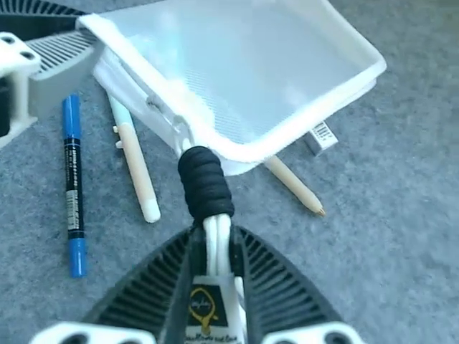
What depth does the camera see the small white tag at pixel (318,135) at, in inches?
I'd estimate 9.9 in.

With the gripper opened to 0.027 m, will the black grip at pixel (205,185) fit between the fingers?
Yep

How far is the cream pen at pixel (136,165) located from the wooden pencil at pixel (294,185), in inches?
Roughly 4.7 in.

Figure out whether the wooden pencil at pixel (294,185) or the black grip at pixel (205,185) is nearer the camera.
I'd say the black grip.

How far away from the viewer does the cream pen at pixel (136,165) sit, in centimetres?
23.8 cm from the camera.

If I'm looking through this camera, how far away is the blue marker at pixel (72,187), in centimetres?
Close to 22.8 cm.

